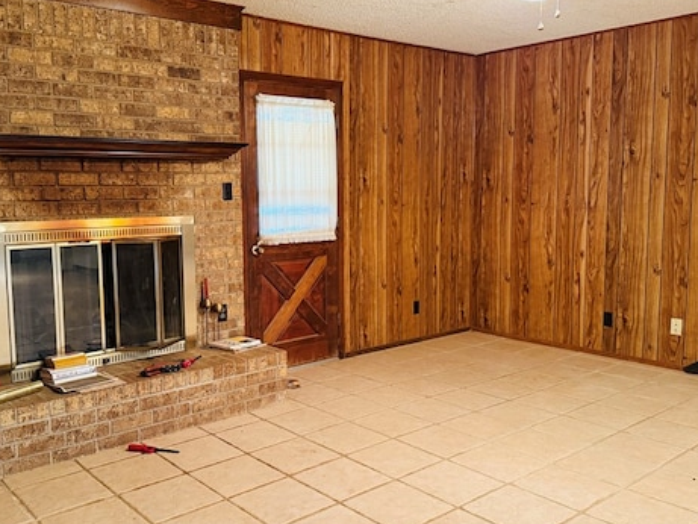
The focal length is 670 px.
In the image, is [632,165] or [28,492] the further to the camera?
[632,165]

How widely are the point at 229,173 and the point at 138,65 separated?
89 cm

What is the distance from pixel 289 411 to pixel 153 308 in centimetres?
105

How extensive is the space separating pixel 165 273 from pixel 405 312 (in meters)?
2.31

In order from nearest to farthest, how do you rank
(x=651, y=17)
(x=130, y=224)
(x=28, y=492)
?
(x=28, y=492)
(x=130, y=224)
(x=651, y=17)

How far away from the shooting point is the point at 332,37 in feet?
16.3

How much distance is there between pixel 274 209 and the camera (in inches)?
187

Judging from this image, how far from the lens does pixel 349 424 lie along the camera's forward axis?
3777 millimetres

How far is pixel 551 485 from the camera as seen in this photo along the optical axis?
306cm

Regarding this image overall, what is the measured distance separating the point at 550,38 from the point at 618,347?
97.9 inches

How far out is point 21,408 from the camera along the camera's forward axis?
3084 millimetres

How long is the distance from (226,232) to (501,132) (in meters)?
2.84

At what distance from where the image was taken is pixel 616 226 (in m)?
5.26

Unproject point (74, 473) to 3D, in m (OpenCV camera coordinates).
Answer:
(-1.30, 1.01, 3.10)

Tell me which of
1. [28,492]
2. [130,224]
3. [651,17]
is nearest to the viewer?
[28,492]

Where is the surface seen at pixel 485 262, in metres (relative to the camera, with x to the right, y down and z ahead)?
(1.24, 0.01, 6.21)

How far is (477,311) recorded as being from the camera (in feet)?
20.7

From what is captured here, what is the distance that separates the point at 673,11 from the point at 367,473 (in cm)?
370

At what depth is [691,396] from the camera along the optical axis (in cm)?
439

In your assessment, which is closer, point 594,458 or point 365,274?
point 594,458

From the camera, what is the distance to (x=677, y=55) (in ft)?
15.9

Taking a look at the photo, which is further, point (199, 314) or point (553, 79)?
point (553, 79)

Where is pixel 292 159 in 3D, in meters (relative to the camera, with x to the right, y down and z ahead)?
(-0.41, -0.74, 4.80)
